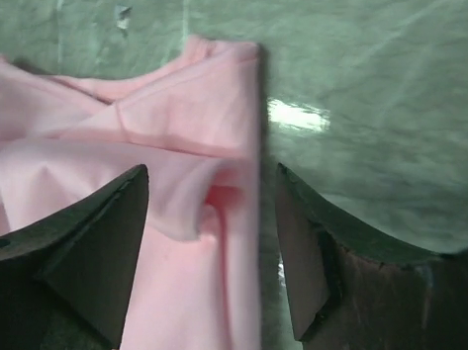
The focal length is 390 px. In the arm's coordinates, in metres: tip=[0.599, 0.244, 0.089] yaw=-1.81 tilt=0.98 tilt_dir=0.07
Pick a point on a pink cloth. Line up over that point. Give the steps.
Pink cloth: pixel (201, 209)
Going straight down, the gripper lands at: (258, 167)
Error right in the image: about -0.012 m
Error up in the image: about -0.016 m
Image right, in the arm's axes = (cos(yaw), sin(yaw)) = (cos(-1.81), sin(-1.81)) = (-0.237, -0.972)
Image up, in the arm's axes = (-sin(yaw), cos(yaw)) = (0.972, -0.237)
Move = error right * image right + error up * image up = -0.012 * (-0.237, -0.972) + (-0.016) * (0.972, -0.237) = (-0.013, 0.015) m
Goal = tip + move = (0.599, 0.244) + (-0.013, 0.015) = (0.586, 0.259) m
Distance to move = sqrt((-0.013)^2 + 0.015^2) = 0.01985 m
Lined up to begin with (within 0.02 m)? 0.01985 < 0.02, so yes
